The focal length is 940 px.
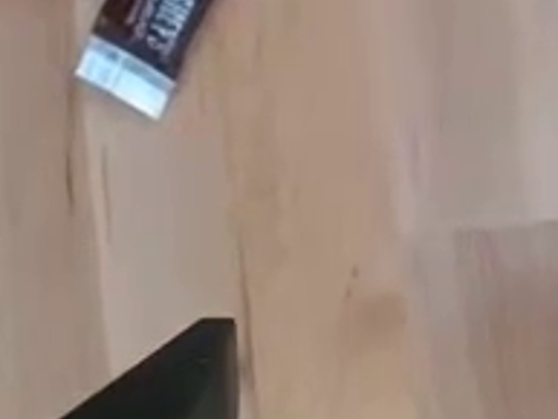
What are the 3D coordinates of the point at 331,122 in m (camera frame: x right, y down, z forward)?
(0.014, -0.023, 0.248)

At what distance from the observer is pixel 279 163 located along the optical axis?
9.99 inches

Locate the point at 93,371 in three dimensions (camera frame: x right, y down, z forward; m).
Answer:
(-0.053, 0.047, 0.275)

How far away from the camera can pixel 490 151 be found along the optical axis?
0.757 ft

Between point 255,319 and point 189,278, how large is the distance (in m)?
0.02

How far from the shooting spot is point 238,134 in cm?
25.9

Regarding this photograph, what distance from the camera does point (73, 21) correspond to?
282 millimetres

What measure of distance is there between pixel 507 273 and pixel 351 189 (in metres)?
0.05

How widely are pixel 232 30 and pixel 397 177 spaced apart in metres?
0.06

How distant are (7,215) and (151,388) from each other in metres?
0.21

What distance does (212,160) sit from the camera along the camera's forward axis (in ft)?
0.86

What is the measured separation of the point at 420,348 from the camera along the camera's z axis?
9.30 inches

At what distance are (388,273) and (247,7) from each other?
0.271 ft

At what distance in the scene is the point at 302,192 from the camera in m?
0.25

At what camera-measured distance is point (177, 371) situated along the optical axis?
90 millimetres

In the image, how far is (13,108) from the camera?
0.29 metres

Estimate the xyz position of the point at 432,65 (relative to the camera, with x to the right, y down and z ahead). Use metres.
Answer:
(0.039, -0.037, 0.237)

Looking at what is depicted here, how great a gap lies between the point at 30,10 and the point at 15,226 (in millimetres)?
65
